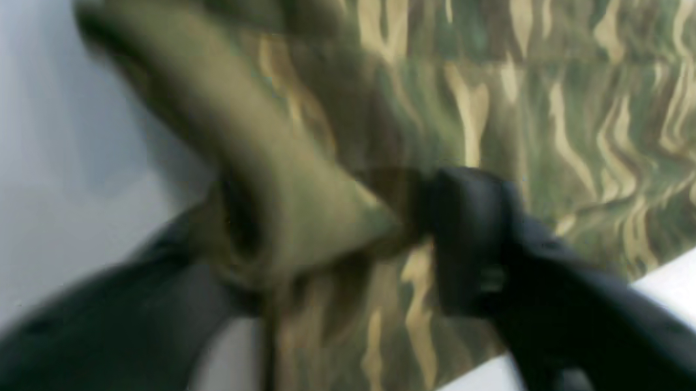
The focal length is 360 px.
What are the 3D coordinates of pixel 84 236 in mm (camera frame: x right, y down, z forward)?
(-70, 11, 96)

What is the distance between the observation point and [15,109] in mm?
89

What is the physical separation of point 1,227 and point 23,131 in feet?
0.079

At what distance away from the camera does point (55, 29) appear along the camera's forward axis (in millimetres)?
91

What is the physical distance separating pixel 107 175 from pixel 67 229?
0.017 m

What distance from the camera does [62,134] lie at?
9.3 centimetres

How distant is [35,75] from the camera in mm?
90

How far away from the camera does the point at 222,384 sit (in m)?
0.106

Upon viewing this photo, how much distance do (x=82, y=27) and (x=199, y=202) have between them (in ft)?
0.164

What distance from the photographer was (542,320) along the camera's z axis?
0.232ft

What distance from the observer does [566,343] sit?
6.5cm

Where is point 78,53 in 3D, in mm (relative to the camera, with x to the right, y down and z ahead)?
(-66, -35, 91)

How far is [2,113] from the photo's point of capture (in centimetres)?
8.8

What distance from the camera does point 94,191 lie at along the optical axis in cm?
9.6

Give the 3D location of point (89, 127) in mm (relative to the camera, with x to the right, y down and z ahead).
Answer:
(-67, -18, 95)

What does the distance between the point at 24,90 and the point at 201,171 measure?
44mm

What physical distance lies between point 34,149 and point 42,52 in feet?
0.078
